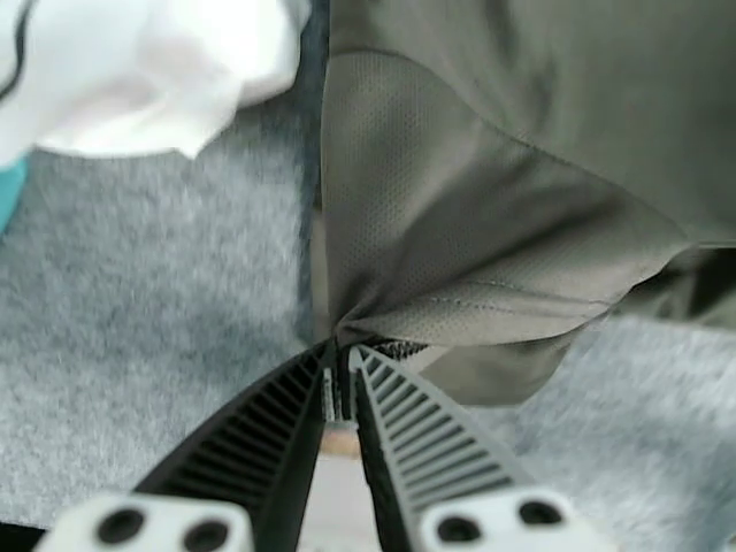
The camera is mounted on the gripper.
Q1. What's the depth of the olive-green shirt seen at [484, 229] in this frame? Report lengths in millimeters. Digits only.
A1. 187

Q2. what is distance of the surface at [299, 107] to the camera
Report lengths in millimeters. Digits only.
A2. 198

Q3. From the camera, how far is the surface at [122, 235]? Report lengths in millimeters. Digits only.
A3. 214

